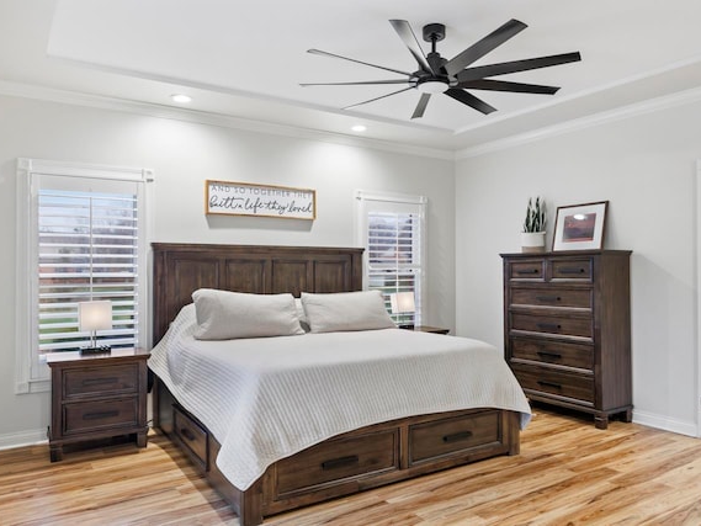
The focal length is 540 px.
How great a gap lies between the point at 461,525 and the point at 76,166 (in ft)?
11.8

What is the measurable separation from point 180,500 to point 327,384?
40.4 inches

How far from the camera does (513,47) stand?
3.45 metres

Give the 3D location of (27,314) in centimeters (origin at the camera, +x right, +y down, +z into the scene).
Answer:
(-232, 37, 392)

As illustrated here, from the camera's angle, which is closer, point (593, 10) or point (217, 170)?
point (593, 10)

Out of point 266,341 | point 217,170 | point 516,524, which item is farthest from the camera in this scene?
point 217,170

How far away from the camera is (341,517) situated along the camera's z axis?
2.75 meters

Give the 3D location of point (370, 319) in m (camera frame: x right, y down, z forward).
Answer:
(0.16, 0.47, 4.49)

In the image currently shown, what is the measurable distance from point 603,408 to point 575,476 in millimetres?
1154

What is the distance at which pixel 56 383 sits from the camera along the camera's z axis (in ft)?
11.8

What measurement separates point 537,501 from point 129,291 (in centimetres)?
326

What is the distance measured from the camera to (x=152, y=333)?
14.4 ft

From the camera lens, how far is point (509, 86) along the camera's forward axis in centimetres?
325

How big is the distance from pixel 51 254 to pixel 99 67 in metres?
1.39

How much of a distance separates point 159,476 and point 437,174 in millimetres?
4211

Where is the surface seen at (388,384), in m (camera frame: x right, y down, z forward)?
(0.22, 0.71, 3.14)

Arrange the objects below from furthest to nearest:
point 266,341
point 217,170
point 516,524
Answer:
point 217,170 → point 266,341 → point 516,524

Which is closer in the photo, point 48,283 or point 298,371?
point 298,371

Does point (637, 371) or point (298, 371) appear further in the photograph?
point (637, 371)

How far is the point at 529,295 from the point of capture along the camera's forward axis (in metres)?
4.85

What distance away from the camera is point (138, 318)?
14.2 feet

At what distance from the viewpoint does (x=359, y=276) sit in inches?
209

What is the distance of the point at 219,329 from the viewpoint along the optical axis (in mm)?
3889
